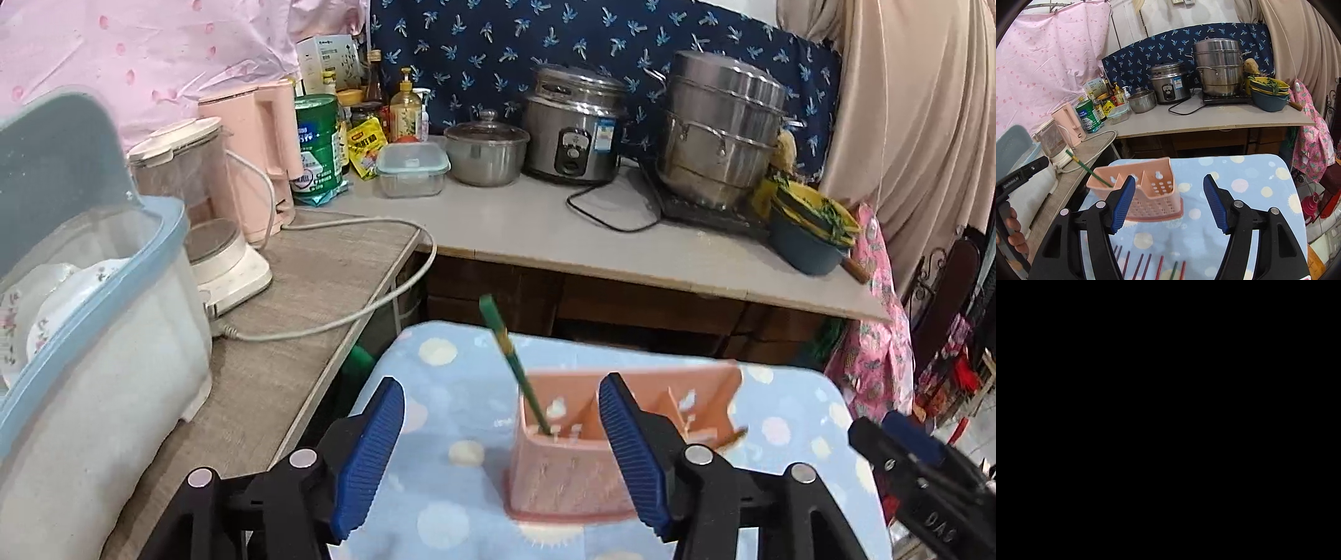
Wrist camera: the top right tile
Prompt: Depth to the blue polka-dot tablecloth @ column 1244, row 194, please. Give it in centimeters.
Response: roughly 28.5 centimeters

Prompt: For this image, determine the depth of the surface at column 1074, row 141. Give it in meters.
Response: roughly 0.618 meters

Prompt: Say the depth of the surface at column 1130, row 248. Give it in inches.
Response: roughly 9.2 inches

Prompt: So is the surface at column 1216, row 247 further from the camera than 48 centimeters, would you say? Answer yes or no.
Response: no

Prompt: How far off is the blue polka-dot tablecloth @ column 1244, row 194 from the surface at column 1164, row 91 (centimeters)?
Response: roughly 69.9 centimeters

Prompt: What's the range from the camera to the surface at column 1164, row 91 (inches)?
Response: roughly 30.4 inches

